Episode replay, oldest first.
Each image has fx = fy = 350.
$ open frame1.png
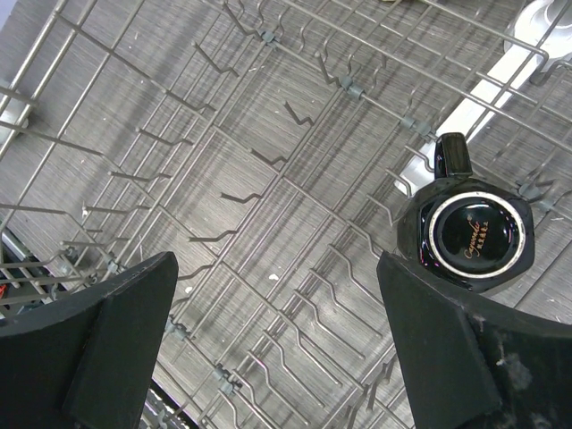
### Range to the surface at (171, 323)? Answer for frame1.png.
~39 cm

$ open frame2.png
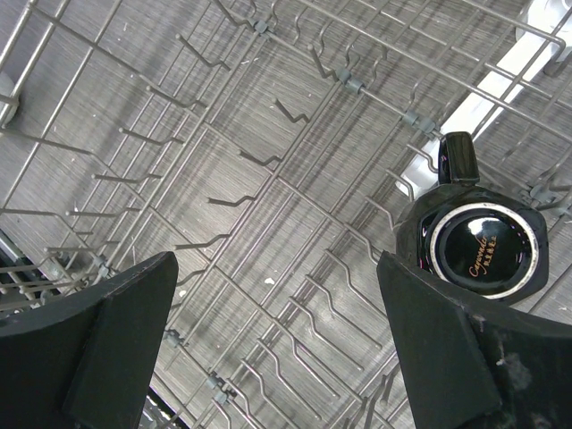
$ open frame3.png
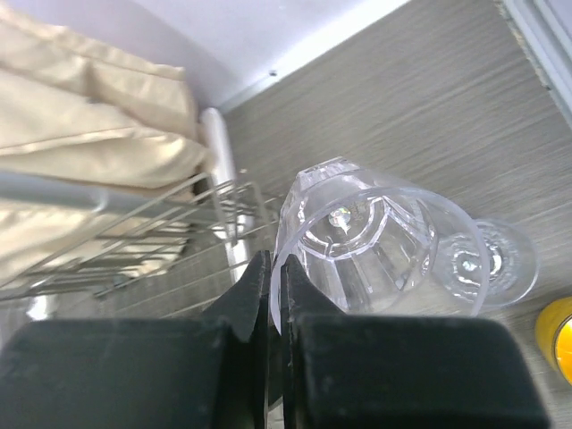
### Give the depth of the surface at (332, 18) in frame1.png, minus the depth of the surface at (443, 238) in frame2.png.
21 cm

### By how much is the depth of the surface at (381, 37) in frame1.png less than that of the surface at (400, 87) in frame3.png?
10 cm

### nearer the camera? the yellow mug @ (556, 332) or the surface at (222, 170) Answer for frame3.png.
the yellow mug @ (556, 332)

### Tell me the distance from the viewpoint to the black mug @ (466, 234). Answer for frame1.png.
~19 cm

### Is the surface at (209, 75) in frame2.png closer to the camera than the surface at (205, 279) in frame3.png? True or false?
true

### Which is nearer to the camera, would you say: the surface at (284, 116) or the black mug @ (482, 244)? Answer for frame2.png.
the black mug @ (482, 244)

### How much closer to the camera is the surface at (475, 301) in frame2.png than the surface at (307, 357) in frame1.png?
27 cm

